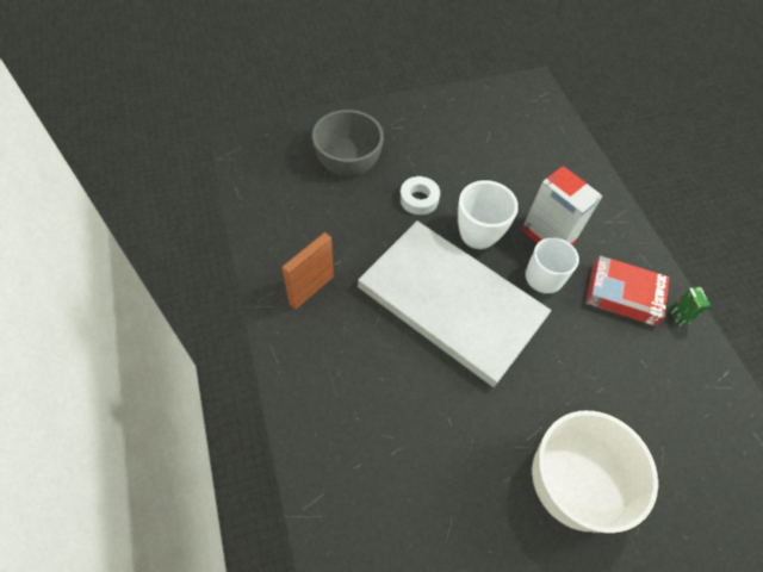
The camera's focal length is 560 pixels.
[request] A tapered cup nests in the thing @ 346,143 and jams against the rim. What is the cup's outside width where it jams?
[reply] 10.0 cm
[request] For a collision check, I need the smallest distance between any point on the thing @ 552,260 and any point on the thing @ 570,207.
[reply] 0.9 cm
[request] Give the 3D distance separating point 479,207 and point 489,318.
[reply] 18.2 cm
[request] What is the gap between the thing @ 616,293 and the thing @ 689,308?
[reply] 1.5 cm
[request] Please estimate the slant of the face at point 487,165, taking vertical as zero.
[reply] 90 deg
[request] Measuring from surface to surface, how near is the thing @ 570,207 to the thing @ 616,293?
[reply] 4.3 cm
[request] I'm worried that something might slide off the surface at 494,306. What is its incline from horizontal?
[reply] 0 deg
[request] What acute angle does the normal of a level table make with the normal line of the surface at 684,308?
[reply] 90 deg
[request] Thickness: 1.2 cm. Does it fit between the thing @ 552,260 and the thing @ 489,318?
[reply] yes
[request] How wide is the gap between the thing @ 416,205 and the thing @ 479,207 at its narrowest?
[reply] 4.4 cm
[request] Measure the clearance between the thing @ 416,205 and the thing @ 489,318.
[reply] 2.7 cm
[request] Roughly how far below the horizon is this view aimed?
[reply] 60 deg
